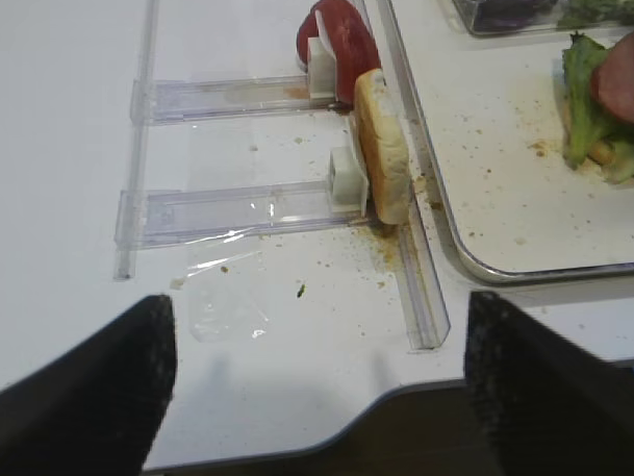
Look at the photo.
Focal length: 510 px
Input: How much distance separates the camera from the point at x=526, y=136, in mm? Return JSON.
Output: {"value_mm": 354}
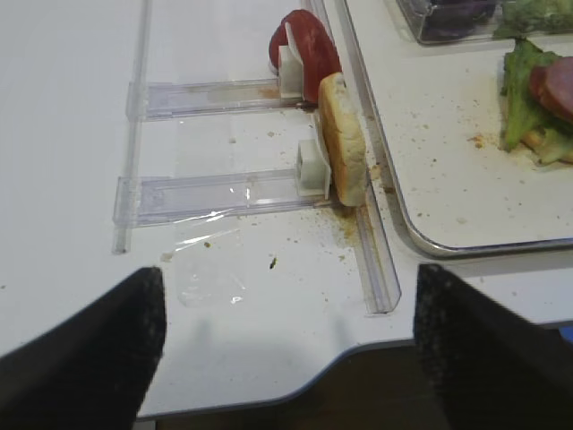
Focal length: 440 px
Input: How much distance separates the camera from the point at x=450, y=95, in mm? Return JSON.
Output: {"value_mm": 377}
